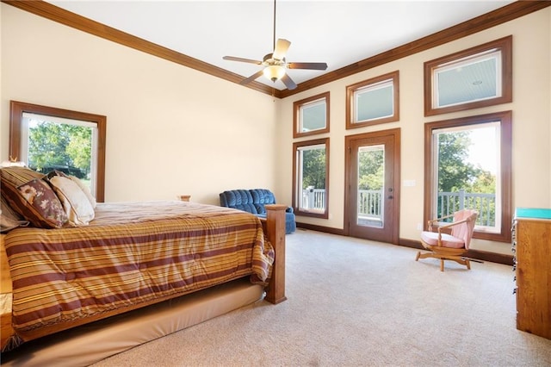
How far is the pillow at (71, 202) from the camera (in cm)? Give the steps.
Opposite edges: (63, 176), (86, 225)
True span ≈ 34.4 cm
Span in the image = √((86 − 63)² + (225 − 176)²) = 54 px
Focal length ≈ 250 px
Depth = focal length × true span ÷ span in the image = 250 × 34.4 ÷ 54 = 159.3 cm
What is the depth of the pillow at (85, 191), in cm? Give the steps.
Opposite edges: (68, 175), (95, 208)
True span ≈ 37.2 cm
Span in the image = √((95 − 68)² + (208 − 175)²) = 43 px
Depth = focal length × true span ÷ span in the image = 250 × 37.2 ÷ 43 = 216.3 cm
